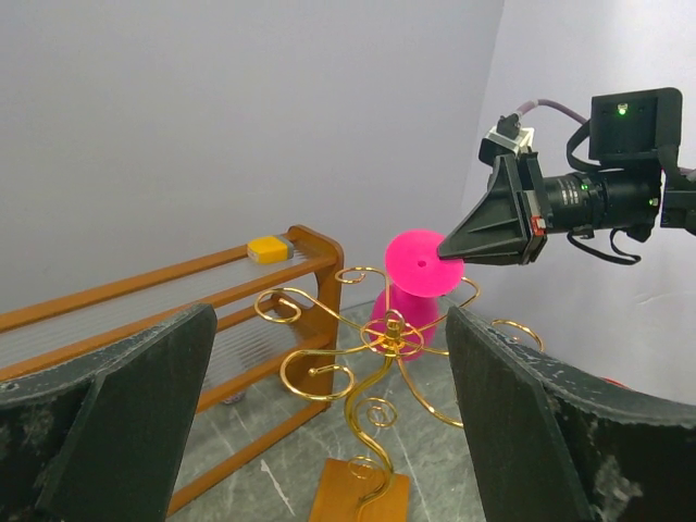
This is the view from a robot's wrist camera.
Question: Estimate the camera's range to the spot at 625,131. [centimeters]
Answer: 37.0 cm

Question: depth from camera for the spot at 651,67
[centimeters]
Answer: 69.3 cm

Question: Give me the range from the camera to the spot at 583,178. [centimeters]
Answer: 39.5 cm

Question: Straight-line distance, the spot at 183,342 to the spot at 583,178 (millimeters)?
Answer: 396 mm

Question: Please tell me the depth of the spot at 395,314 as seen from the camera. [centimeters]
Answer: 39.5 cm

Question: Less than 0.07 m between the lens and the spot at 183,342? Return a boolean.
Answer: false

